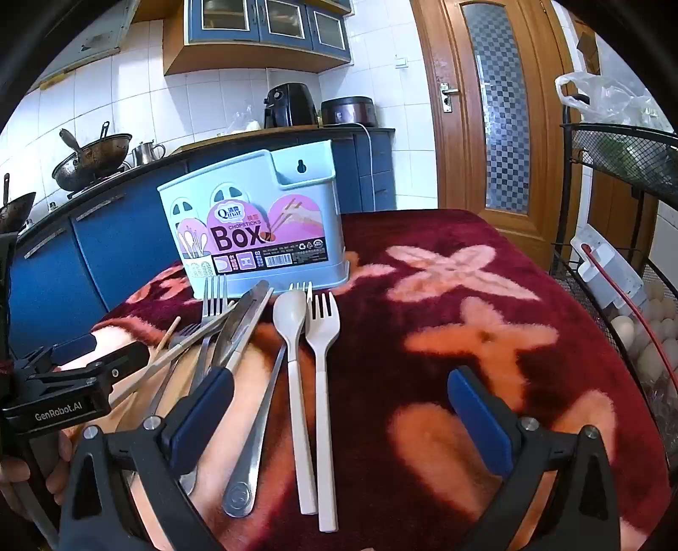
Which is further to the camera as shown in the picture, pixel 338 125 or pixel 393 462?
pixel 338 125

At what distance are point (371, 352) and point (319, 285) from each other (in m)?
0.117

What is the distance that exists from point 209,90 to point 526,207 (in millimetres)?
1806

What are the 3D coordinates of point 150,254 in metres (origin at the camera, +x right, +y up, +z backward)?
(-0.539, 0.112, -0.592)

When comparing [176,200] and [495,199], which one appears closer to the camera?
[176,200]

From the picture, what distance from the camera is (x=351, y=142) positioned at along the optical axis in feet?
3.705

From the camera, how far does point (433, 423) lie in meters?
0.110

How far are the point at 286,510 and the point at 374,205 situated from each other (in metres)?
1.488

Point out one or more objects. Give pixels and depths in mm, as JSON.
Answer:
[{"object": "blanket-covered table", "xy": [530, 338], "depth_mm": 141}, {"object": "white spoon", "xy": [292, 338], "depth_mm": 167}]

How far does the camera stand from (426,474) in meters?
0.088

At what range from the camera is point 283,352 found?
17.0cm

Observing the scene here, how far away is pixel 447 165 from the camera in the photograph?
1249 millimetres

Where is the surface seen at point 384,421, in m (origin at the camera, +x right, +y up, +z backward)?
(0.022, -0.063, -0.117)

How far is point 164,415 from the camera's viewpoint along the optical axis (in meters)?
0.128

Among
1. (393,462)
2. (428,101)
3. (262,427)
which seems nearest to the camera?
(393,462)

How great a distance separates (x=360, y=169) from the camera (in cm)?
124.1

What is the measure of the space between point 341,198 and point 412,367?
115.7cm

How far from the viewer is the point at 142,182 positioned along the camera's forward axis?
20.03 inches
